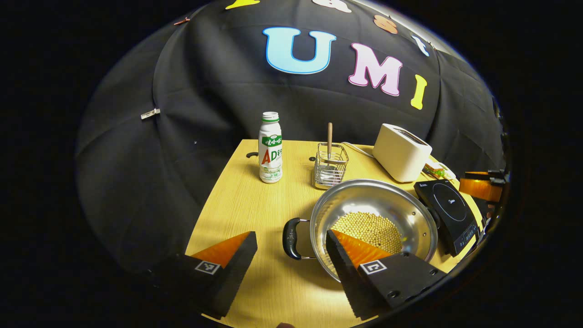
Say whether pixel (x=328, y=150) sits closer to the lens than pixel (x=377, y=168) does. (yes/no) Yes.
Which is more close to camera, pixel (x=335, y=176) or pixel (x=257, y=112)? Pixel (x=335, y=176).
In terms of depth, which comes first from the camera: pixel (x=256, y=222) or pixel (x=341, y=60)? Pixel (x=256, y=222).
